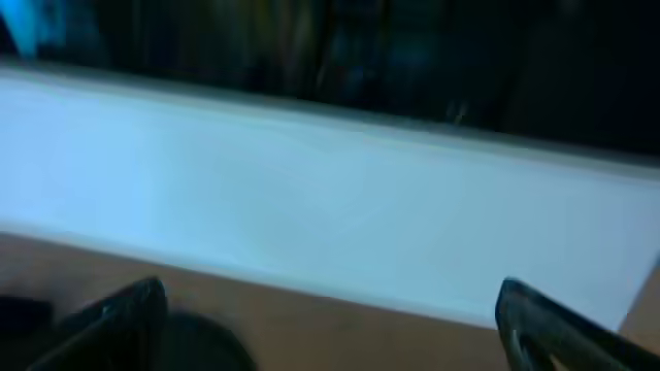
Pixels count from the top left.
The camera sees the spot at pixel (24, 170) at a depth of 28.9 inches.
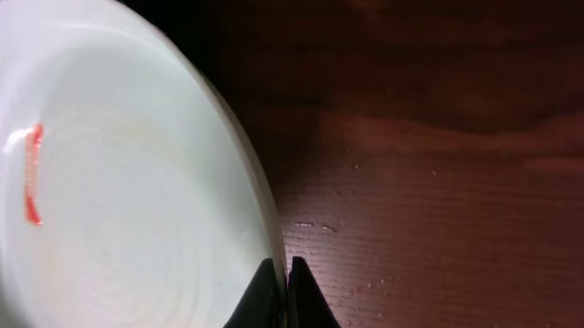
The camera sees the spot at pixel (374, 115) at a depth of 6.3 inches.
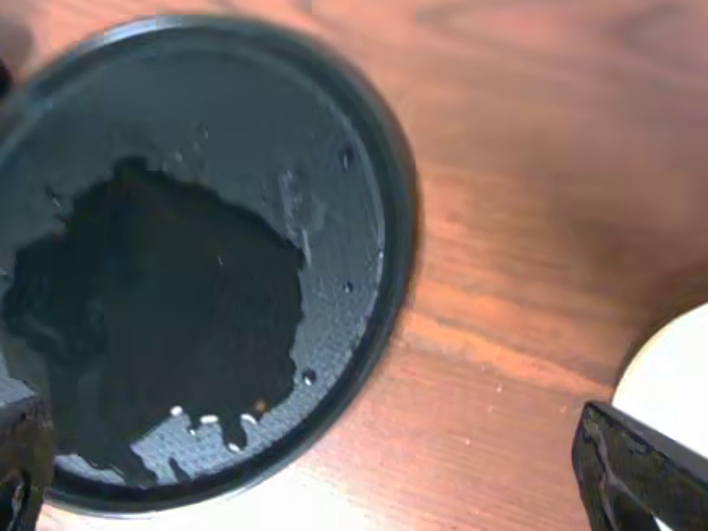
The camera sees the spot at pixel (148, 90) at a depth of 15.6 inches.
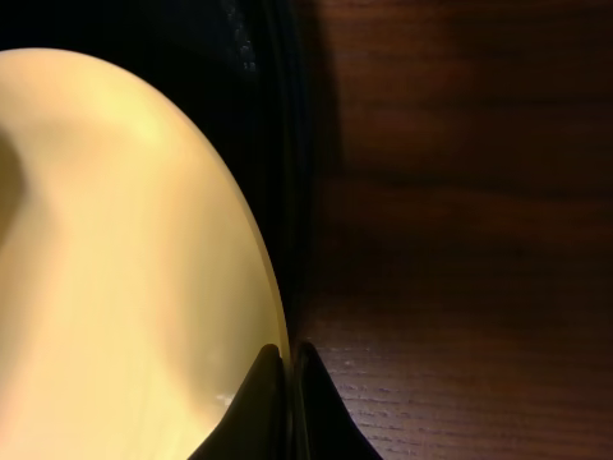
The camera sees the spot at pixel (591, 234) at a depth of 5.2 inches.
